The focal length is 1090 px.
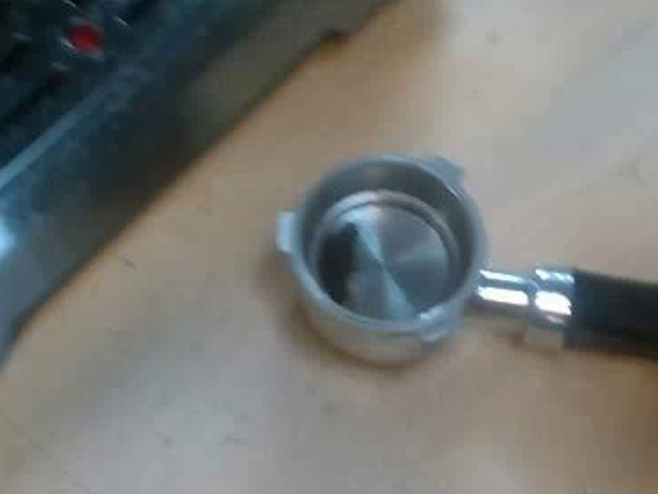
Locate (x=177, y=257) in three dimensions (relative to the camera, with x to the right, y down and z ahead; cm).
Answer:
(-5.1, 0.4, 36.7)

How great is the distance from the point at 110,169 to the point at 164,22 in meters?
0.050

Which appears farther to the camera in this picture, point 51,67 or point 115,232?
point 115,232

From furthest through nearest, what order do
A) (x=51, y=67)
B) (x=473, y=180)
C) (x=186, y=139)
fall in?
1. (x=473, y=180)
2. (x=186, y=139)
3. (x=51, y=67)

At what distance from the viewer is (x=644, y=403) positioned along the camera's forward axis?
1.186 feet

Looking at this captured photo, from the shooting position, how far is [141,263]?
14.36 inches

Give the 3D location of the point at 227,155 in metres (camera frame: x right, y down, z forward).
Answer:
(-0.036, -0.033, 0.387)

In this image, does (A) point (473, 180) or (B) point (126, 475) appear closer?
(B) point (126, 475)

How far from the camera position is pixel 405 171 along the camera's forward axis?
1.136 ft

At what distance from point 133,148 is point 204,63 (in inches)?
1.40

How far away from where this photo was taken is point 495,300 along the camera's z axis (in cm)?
35.5

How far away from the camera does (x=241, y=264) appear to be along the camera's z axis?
36.9cm

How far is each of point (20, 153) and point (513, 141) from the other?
0.590 feet

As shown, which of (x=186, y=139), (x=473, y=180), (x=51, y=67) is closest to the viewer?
(x=51, y=67)

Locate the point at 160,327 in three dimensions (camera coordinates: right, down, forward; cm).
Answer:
(-5.5, 2.7, 35.5)

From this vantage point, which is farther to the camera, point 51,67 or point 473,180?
point 473,180

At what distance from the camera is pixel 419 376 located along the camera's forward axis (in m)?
0.357

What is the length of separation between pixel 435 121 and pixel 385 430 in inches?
4.74

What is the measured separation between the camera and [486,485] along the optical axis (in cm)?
34.3

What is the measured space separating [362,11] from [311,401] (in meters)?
0.143

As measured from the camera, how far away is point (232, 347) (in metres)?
0.355

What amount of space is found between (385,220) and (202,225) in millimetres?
65

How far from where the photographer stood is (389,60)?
413mm
